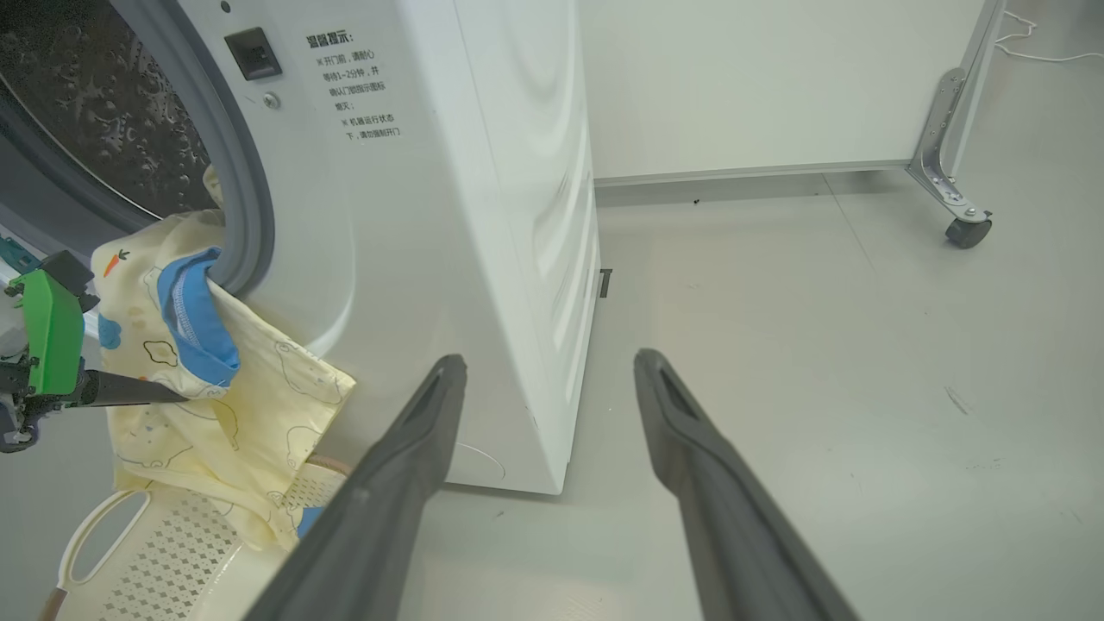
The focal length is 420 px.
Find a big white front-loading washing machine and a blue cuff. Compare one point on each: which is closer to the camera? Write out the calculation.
Big white front-loading washing machine: at (381, 117), depth ≈ 20.0 cm
Blue cuff: at (204, 343), depth ≈ 34.8 cm
Comparison: 20.0 < 34.8
Answer: big white front-loading washing machine
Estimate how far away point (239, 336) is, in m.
0.356
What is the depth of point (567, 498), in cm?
49.2
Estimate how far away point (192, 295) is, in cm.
33.3
